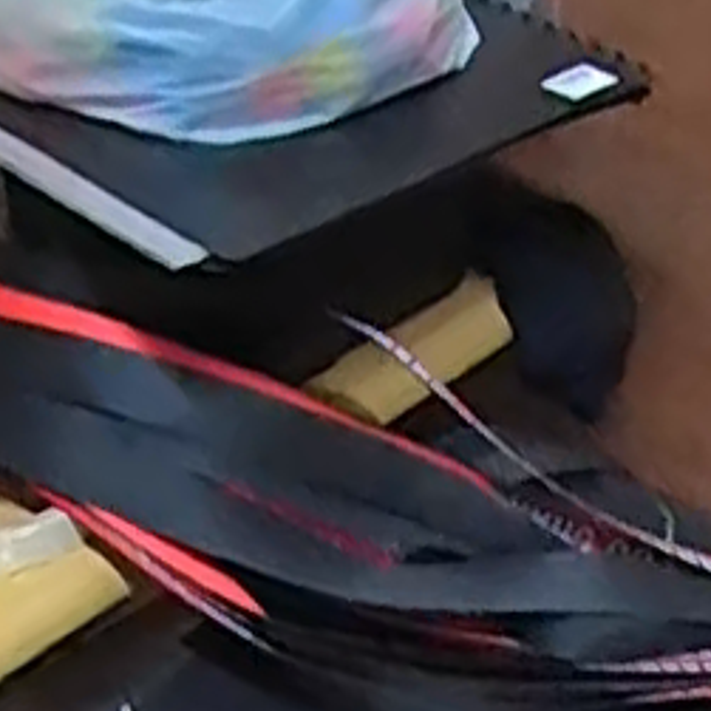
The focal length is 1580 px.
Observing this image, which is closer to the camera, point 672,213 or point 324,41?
point 324,41

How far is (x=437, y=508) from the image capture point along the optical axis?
0.598m

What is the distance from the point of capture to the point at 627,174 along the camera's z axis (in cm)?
77.3

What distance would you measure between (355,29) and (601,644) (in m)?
0.244

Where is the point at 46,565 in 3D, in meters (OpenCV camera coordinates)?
(-0.115, 0.078, 0.580)

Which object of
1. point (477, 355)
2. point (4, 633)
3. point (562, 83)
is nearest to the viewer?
point (4, 633)

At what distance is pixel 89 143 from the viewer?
1.982ft

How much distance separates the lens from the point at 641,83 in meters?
0.660

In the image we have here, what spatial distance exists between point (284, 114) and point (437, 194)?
0.144m

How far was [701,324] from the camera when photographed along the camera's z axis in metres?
0.798

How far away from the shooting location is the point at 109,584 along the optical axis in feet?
1.903

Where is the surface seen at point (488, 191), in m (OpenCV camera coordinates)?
(0.062, -0.076, 0.743)

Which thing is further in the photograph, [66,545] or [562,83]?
[562,83]

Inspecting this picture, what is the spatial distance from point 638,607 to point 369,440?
11.8 centimetres

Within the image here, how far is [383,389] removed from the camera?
684 mm

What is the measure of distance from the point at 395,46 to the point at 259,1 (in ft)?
0.180

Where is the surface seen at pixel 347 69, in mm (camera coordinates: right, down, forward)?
(-3, -106, 592)

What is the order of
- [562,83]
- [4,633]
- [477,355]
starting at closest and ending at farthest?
[4,633], [562,83], [477,355]

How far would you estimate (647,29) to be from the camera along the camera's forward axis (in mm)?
737

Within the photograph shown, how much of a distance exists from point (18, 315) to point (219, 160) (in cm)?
9.9

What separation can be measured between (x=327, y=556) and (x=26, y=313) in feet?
0.488

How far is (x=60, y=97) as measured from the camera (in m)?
0.600
